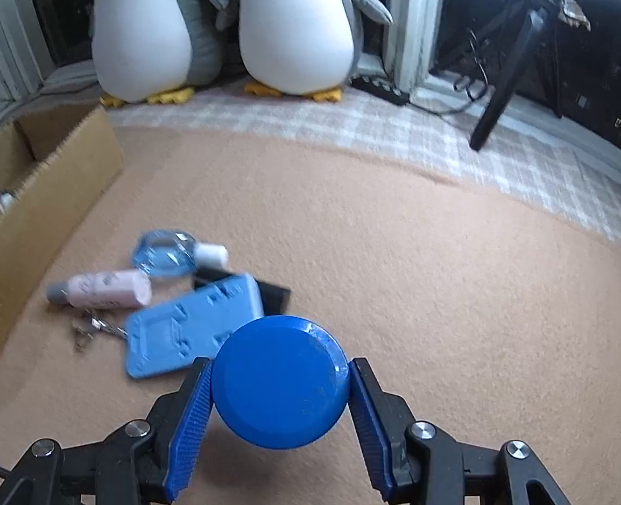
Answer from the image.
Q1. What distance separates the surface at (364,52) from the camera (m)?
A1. 0.373 meters

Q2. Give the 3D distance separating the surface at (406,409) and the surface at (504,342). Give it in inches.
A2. 4.7 inches

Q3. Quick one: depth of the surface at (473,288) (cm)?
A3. 18.7 centimeters

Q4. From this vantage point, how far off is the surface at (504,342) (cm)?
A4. 16.6 centimeters

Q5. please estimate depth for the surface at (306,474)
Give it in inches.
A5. 4.9 inches

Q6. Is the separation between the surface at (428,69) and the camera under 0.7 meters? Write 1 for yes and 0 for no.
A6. 1

